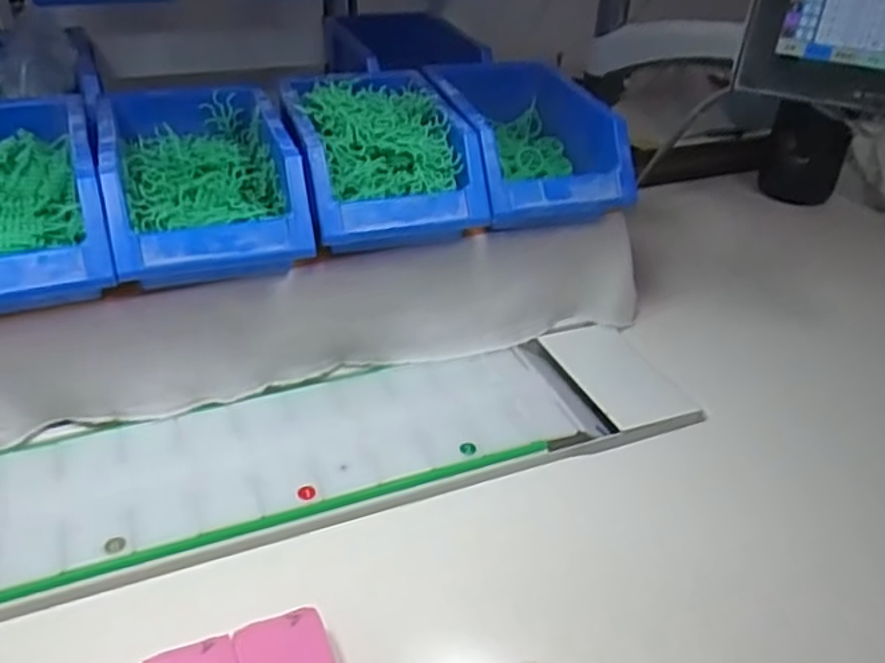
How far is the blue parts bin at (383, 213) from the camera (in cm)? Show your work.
Endpoints: (294, 141), (478, 141)
True size ≈ 13.9 cm
Size in the image = 478 - 294 = 184 px
Focal length ≈ 770 px
Depth = focal length · true size / size in the image = 770 · 13.9 / 184 = 58.2 cm
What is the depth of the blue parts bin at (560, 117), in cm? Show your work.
Endpoints: (422, 68), (635, 200)
True size ≈ 20.7 cm
Size in the image = √((635 - 422)² + (200 - 68)²) = 251 px
Depth = focal length · true size / size in the image = 770 · 20.7 / 251 = 63.5 cm
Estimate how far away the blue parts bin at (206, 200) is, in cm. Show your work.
Endpoints: (101, 190), (307, 191)
True size ≈ 14.5 cm
Size in the image = √((307 - 101)² + (191 - 190)²) = 206 px
Depth = focal length · true size / size in the image = 770 · 14.5 / 206 = 54.2 cm
